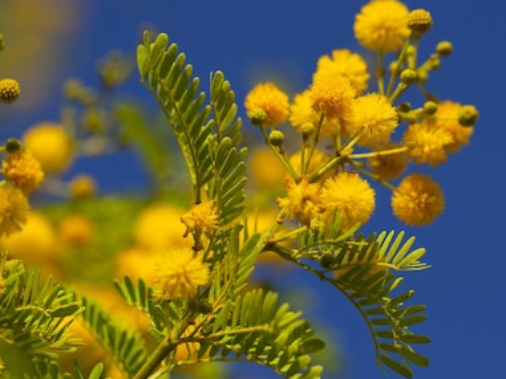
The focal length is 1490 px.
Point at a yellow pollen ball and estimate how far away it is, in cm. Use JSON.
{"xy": [383, 24], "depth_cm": 29.8}
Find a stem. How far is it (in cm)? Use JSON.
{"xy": [149, 366], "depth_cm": 25.7}
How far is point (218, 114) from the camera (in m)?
0.264
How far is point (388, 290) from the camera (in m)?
0.270
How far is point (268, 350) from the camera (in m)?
0.262
